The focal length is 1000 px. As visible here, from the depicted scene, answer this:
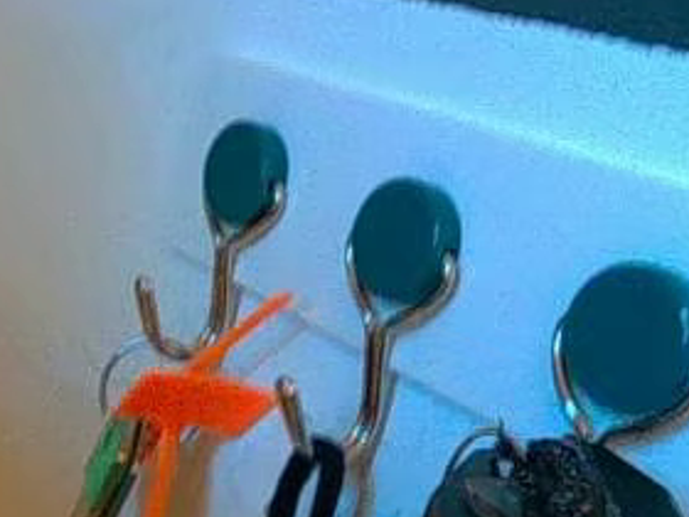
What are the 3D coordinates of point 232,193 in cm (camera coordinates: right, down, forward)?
(-1.9, -1.1, 17.9)

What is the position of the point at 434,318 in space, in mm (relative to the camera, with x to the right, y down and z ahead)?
(13, 9, 145)

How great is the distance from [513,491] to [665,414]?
30mm

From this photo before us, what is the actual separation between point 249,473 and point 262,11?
86mm

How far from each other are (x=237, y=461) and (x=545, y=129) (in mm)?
74

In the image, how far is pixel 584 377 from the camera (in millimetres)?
119

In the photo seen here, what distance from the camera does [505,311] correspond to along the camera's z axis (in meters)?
0.14

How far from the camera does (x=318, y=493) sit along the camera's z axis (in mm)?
149

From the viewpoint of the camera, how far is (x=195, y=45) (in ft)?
0.68

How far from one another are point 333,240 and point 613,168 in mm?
51

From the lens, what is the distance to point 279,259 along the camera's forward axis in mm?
172

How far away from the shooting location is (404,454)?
143mm

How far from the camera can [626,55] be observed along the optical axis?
5.23 inches

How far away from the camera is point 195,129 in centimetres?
20.0

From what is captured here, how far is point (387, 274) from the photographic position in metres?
0.15

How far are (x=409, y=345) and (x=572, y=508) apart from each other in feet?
0.21

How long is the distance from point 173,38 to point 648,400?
0.14 metres

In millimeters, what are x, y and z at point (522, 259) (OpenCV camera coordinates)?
(24, 0, 135)

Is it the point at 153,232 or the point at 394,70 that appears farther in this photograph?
the point at 153,232
